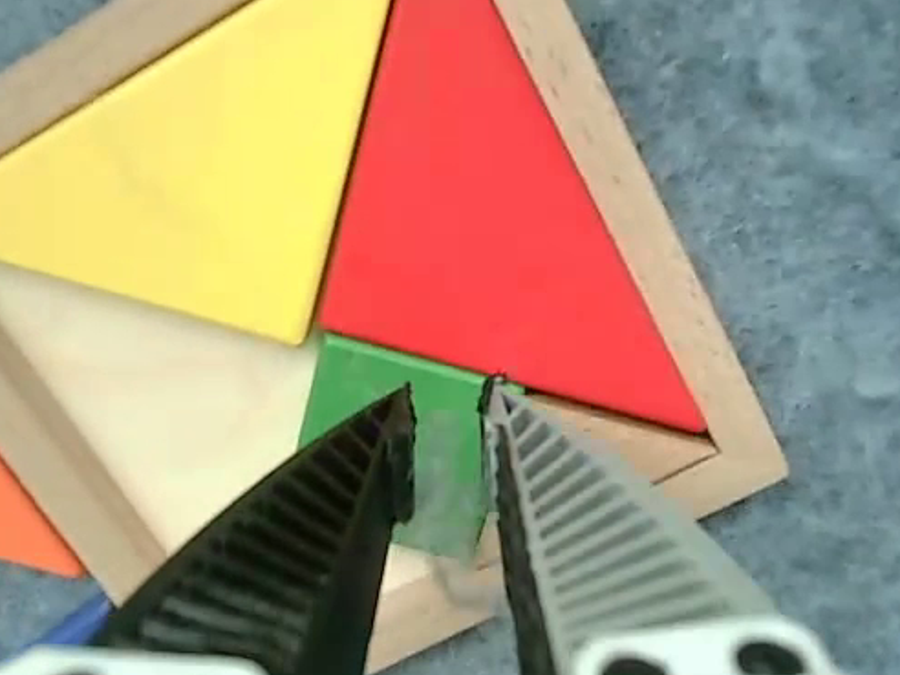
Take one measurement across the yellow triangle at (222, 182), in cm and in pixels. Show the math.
Real size ≈ 4.7 cm
Endpoints: (150, 66), (309, 324)
Apparent size = √((309 - 150)² + (324 - 66)²) = 303 px
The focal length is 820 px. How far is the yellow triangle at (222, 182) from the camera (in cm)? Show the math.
Distance from the camera = focal length × real size / apparent size = 820 × 4.7 / 303 = 12.7 cm
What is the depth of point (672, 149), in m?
0.137
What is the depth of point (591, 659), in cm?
7.4
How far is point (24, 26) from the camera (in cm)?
13.6
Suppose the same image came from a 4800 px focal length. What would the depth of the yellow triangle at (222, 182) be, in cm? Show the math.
Distance from the camera = focal length × real size / apparent size = 4800 × 4.7 / 303 = 74.5 cm
